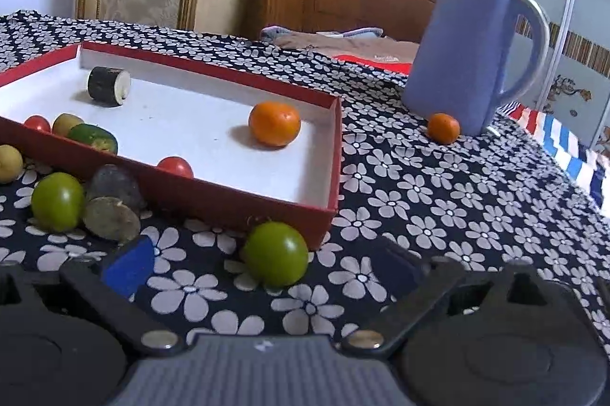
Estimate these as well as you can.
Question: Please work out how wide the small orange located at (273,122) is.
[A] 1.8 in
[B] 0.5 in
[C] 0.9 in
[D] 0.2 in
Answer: [A]

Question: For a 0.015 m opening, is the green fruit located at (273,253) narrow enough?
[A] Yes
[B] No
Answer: [B]

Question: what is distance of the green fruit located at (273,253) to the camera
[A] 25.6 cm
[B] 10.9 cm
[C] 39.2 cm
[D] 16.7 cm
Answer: [D]

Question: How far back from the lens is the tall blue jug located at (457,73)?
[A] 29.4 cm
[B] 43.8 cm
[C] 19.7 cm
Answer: [B]

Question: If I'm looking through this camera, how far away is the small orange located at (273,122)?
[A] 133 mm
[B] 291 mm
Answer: [B]

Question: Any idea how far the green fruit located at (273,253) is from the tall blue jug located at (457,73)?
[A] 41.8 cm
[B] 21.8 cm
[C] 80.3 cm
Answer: [A]

